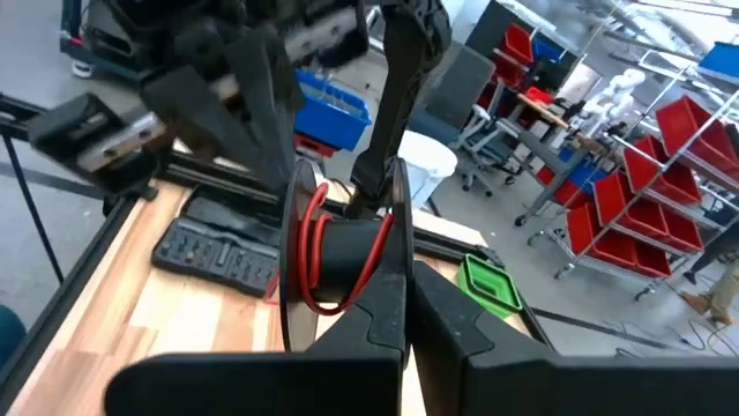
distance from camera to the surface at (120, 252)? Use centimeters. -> 45.1 centimeters
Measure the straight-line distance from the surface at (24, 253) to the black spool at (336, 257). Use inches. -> 61.6 inches
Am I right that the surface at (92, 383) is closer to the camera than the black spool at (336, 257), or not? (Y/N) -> N
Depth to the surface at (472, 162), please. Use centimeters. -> 398.0 centimeters
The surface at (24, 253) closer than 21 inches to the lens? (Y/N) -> N
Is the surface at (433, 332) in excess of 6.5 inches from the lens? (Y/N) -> N
